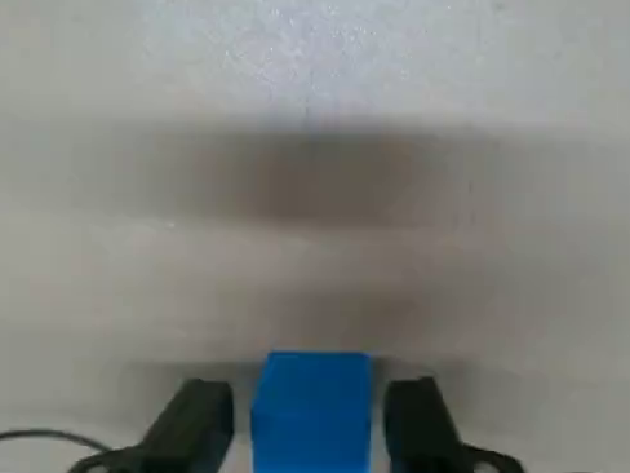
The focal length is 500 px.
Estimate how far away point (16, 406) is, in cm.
17.9
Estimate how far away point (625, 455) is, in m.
0.181
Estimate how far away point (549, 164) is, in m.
0.153
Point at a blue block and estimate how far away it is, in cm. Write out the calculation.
Position in the image: (311, 402)
Endpoints: (252, 430), (369, 431)
Apparent span = sqrt((369 - 252)^2 + (431 - 430)^2) = 117 px
True span ≈ 3.3 cm
Depth = focal length * true span / apparent span = 500 * 3.3 / 117 = 14.1 cm
